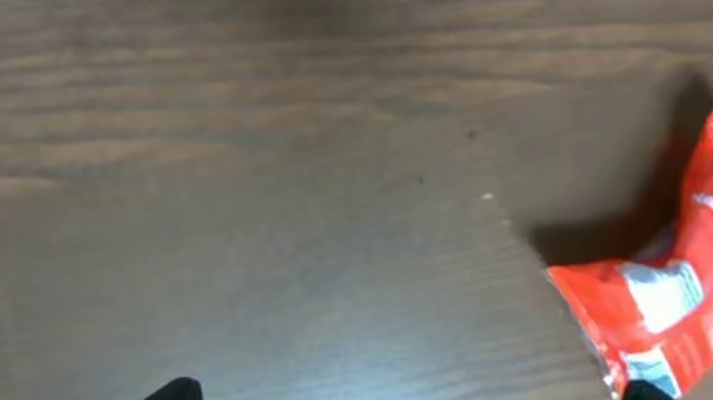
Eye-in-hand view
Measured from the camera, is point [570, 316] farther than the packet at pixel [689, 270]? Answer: Yes
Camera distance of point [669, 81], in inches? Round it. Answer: 14
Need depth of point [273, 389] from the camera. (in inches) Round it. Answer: 13
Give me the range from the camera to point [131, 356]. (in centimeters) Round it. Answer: 32
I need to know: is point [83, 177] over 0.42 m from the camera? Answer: No
